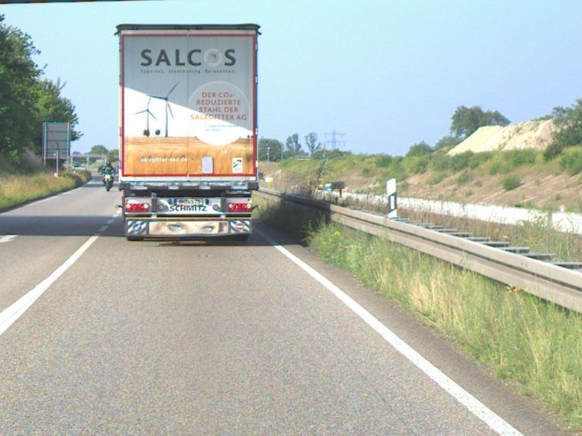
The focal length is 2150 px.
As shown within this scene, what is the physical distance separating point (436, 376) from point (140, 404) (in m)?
2.95

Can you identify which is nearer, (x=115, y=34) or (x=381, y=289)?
(x=381, y=289)

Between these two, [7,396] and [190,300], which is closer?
[7,396]

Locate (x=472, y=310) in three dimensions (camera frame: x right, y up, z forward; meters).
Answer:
(1.58, -0.80, 18.86)

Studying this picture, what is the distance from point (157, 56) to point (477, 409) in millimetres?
25107

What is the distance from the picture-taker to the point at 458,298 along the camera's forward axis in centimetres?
1998

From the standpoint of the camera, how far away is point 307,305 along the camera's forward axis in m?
23.3

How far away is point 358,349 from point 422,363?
1.41 m

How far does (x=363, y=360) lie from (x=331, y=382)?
1791 millimetres

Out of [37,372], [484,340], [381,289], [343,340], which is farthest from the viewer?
[381,289]

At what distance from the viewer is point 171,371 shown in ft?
52.8

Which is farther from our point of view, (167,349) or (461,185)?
(461,185)

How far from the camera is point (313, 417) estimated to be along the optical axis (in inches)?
526

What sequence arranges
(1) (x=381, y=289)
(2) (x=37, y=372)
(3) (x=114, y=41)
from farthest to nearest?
1. (3) (x=114, y=41)
2. (1) (x=381, y=289)
3. (2) (x=37, y=372)

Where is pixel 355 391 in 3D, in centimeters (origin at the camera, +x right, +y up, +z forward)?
(45, -119, 1497)

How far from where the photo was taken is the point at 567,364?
1421 cm

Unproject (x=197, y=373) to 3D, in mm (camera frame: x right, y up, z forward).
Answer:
(-691, -1143, 15888)

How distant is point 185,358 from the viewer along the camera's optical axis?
1708 cm

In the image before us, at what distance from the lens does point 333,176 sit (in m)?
51.2

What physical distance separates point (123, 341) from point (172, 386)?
3762mm

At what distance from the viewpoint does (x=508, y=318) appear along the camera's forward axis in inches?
682

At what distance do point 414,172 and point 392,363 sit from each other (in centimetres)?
1348

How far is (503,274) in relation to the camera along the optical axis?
20.1 meters
